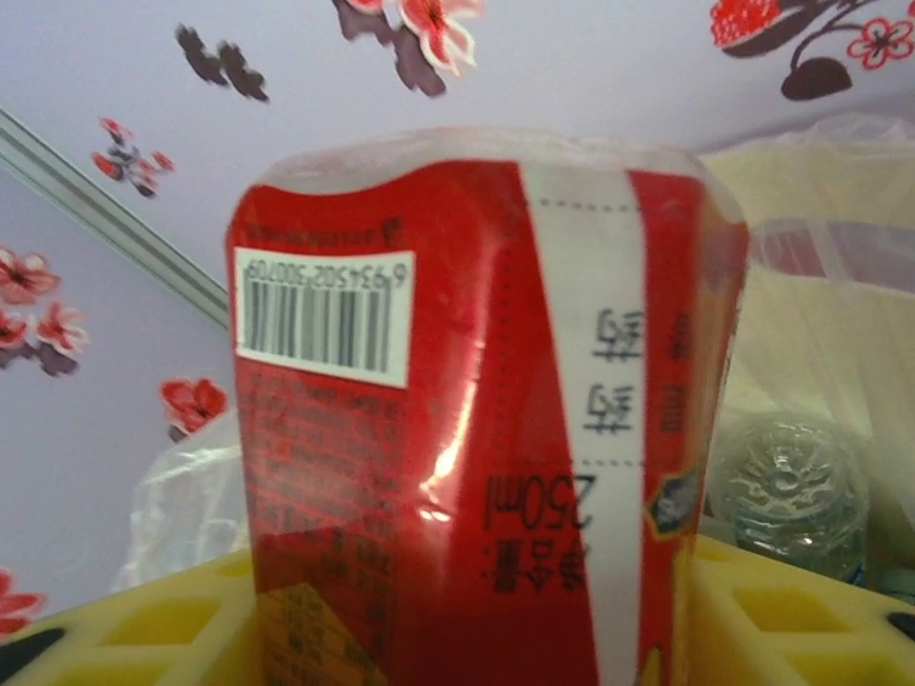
<question>Up-down offset from the TCP line to the red-labelled bottle near (471,430), per the wrist camera, in centimeters?</question>
<answer>up by 4.2 cm</answer>
<question>Find the distance between the red-labelled bottle near (471,430) and the camera. I need it in centimeters.</question>
<answer>5.4 cm</answer>
